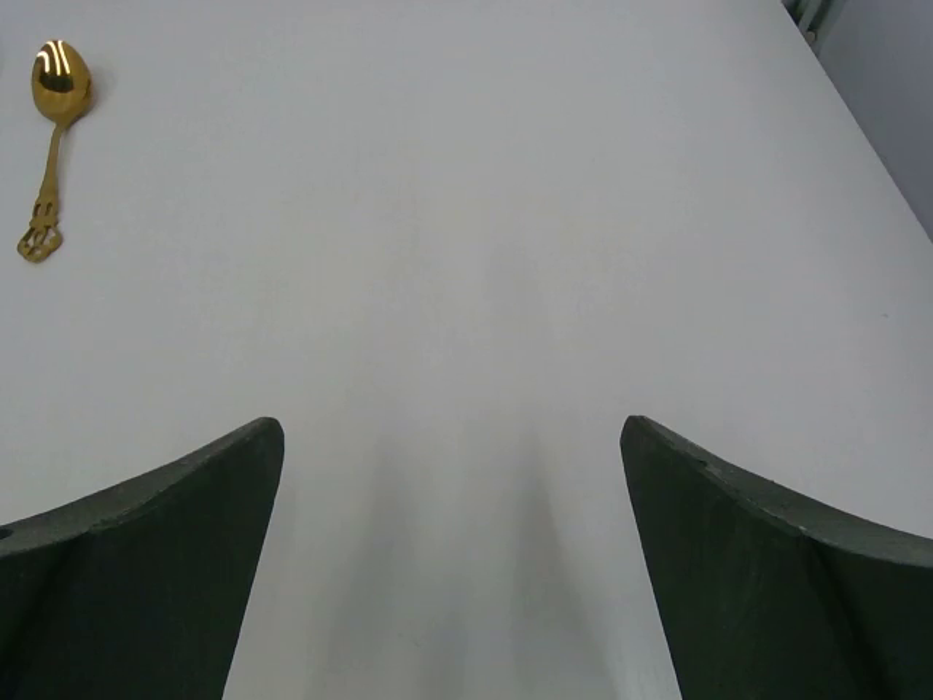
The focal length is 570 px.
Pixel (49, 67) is 0.9 inches above the table.
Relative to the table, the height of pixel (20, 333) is 0.0 inches.
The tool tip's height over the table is 3.1 inches.
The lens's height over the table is 8.5 inches.
